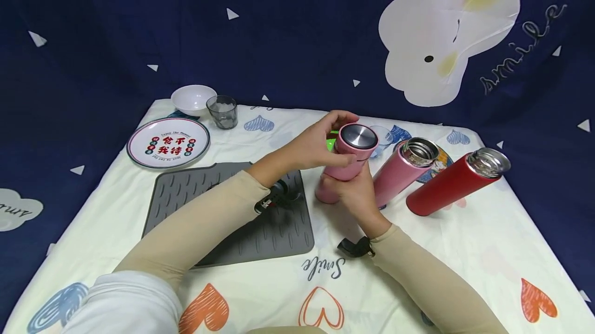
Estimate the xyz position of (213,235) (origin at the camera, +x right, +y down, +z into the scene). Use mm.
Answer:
(-123, 105, 300)

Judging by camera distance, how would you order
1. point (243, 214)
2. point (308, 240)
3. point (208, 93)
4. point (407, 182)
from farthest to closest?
point (208, 93), point (308, 240), point (407, 182), point (243, 214)

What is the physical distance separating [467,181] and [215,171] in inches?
20.01

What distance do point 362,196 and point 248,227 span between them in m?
0.232

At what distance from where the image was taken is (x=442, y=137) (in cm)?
68.2

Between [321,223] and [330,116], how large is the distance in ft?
0.832

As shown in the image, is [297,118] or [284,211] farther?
[297,118]

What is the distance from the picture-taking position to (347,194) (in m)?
0.373

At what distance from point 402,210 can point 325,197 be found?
0.622ft

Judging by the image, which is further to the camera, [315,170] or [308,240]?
[315,170]

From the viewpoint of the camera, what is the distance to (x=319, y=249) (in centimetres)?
43.1

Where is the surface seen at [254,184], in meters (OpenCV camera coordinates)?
(-0.069, 0.027, 0.305)

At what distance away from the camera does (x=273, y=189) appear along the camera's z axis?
335mm

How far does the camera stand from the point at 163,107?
599 mm

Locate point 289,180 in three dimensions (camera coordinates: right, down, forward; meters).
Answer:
(-0.034, 0.034, 0.513)

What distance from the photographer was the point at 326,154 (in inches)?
12.07

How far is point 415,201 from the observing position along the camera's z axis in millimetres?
504

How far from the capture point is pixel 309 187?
508mm

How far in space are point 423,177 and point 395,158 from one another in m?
0.231

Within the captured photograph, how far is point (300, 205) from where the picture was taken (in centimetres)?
47.6

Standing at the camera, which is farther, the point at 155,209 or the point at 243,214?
the point at 155,209

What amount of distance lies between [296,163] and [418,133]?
0.538 meters

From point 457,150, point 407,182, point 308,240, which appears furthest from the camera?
point 457,150
